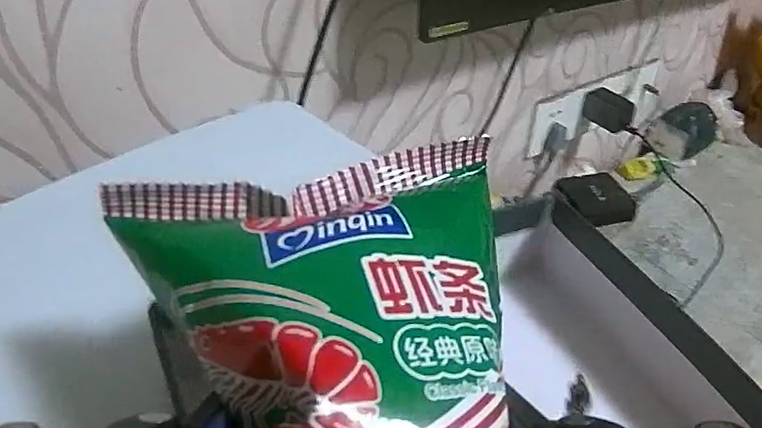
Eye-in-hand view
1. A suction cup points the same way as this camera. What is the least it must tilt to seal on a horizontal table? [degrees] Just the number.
53
